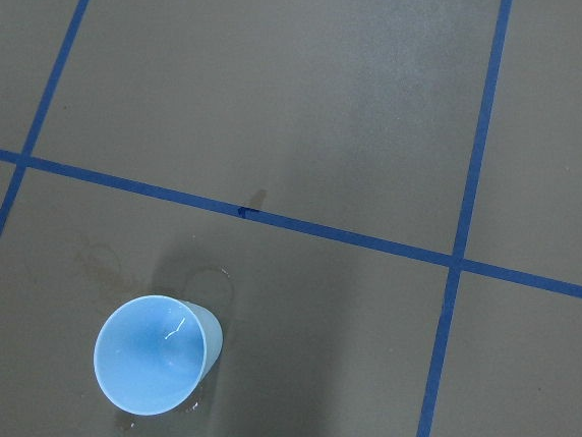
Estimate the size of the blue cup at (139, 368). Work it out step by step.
Actual span ≈ 8.1 cm
Edge pixels: (113, 404), (189, 302)
Span in the image = √((189 - 113)² + (404 - 302)²) = 127 px
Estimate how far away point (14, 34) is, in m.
0.456
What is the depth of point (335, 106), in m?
0.429
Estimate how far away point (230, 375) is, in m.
0.389
